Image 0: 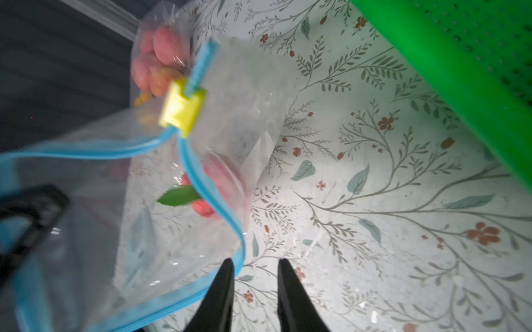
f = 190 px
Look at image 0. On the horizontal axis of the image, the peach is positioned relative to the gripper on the left.
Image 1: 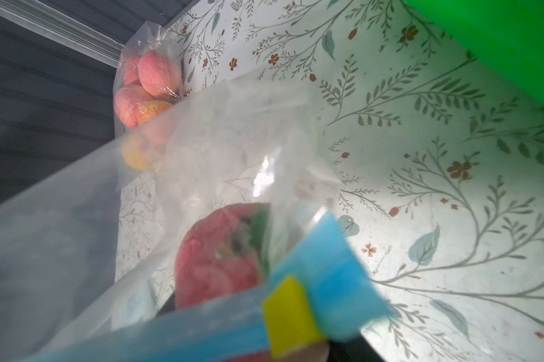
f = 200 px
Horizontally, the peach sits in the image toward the left.
